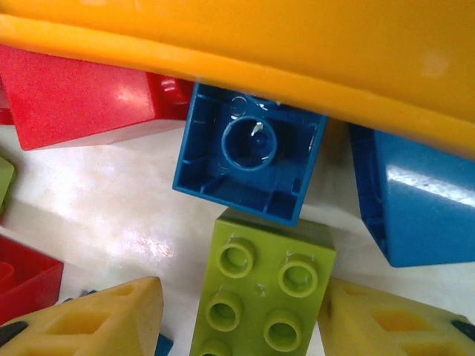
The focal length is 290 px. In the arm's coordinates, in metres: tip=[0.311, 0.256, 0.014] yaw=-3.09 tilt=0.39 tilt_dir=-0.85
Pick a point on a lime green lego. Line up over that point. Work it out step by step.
Lime green lego: pixel (263, 293)
Where the gripper would land: (239, 291)
Offset right in the picture: about 0.011 m
Offset up in the picture: about 0.009 m
Picture right, in the arm's axes = (cos(yaw), sin(yaw)) = (cos(-3.09), sin(-3.09)) = (-0.999, -0.052)
Picture up, in the arm's axes = (-sin(yaw), cos(yaw)) = (0.052, -0.999)
Move = offset right * picture right + offset up * picture up = 0.011 * (-0.999, -0.052) + 0.009 * (0.052, -0.999) = (-0.011, -0.010) m
Goal = tip + move = (0.311, 0.256) + (-0.011, -0.010) = (0.300, 0.246) m
Length of the move = sqrt((-0.011)^2 + (-0.010)^2) = 0.015 m
Lined up to begin with (within 0.02 m)? 0.015 < 0.02, so yes
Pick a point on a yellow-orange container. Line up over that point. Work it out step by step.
Yellow-orange container: pixel (297, 44)
Where the gripper would land: (239, 291)
Offset right in the picture: about 0.018 m
Offset up in the picture: about 0.062 m
Picture right, in the arm's axes = (cos(yaw), sin(yaw)) = (cos(-3.09), sin(-3.09)) = (-0.999, -0.052)
Picture up, in the arm's axes = (-sin(yaw), cos(yaw)) = (0.052, -0.999)
Move = offset right * picture right + offset up * picture up = 0.018 * (-0.999, -0.052) + 0.062 * (0.052, -0.999) = (-0.015, -0.063) m
Goal = tip + move = (0.311, 0.256) + (-0.015, -0.063) = (0.296, 0.193) m
Length of the move = sqrt((-0.015)^2 + (-0.063)^2) = 0.065 m
Lined up to begin with (within 0.02 m)? 0.065 >= 0.02, so no
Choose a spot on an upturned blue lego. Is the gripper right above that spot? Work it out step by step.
Upturned blue lego: pixel (252, 152)
Where the gripper would land: (239, 291)
Offset right in the picture: about 0.006 m
Offset up in the picture: about 0.045 m
Picture right, in the arm's axes = (cos(yaw), sin(yaw)) = (cos(-3.09), sin(-3.09)) = (-0.999, -0.052)
Picture up, in the arm's axes = (-sin(yaw), cos(yaw)) = (0.052, -0.999)
Move = offset right * picture right + offset up * picture up = 0.006 * (-0.999, -0.052) + 0.045 * (0.052, -0.999) = (-0.004, -0.045) m
Goal = tip + move = (0.311, 0.256) + (-0.004, -0.045) = (0.307, 0.211) m
Length of the move = sqrt((-0.004)^2 + (-0.045)^2) = 0.045 m
Lined up (within 0.02 m)? 0.045 >= 0.02, so no
